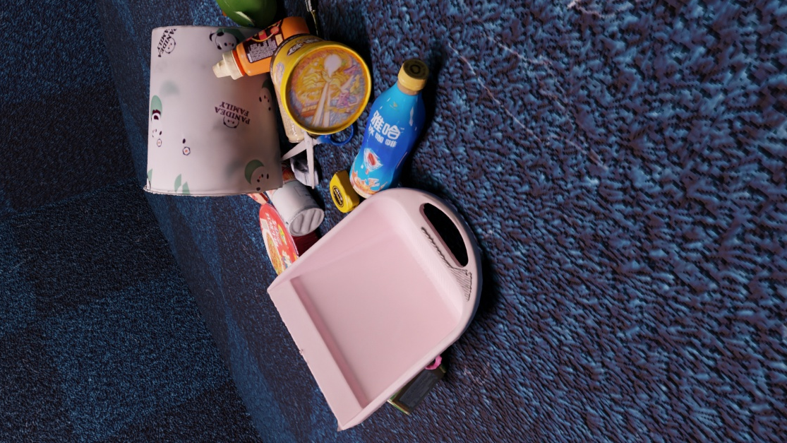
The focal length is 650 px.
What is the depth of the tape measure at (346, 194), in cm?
99.3
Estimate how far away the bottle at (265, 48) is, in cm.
93.1
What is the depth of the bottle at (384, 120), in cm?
76.3
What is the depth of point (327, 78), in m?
0.800
